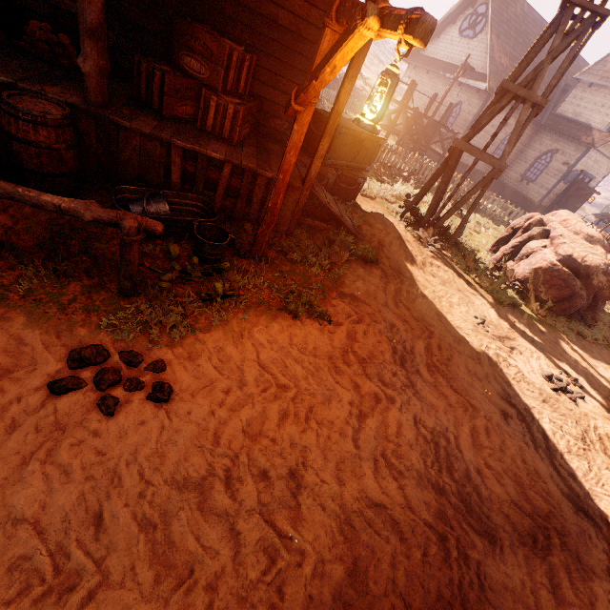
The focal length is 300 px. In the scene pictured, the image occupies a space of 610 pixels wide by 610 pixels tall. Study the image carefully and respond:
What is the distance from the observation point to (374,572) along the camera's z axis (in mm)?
2332

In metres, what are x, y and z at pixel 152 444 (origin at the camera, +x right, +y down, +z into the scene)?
(-1.18, 1.09, 2.37)

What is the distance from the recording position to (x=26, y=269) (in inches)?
121

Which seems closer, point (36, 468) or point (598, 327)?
point (36, 468)

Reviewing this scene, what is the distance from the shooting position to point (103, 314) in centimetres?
304

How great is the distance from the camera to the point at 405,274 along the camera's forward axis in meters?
6.40

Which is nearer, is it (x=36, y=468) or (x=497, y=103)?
(x=36, y=468)

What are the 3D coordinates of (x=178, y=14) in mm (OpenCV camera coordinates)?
(-2004, -4605, 4840)

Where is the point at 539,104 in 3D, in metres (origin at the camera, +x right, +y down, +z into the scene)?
(5.27, -4.50, 6.84)

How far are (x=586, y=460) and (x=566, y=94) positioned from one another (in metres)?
27.0

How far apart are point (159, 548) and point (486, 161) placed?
942 centimetres

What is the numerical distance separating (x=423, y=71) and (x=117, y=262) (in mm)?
29726

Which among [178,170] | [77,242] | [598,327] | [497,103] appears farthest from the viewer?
[598,327]

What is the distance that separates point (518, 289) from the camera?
27.1ft

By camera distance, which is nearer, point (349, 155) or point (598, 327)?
point (349, 155)

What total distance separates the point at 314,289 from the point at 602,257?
8.78 m

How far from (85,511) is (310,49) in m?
6.88

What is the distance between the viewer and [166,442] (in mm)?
2432

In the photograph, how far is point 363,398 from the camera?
11.6 ft

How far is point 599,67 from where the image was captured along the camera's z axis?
63.2 ft

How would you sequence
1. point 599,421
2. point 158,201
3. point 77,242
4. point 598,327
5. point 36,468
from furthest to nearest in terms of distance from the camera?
point 598,327 → point 599,421 → point 158,201 → point 77,242 → point 36,468

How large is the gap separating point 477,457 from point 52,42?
8.05 m

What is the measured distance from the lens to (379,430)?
10.9 feet
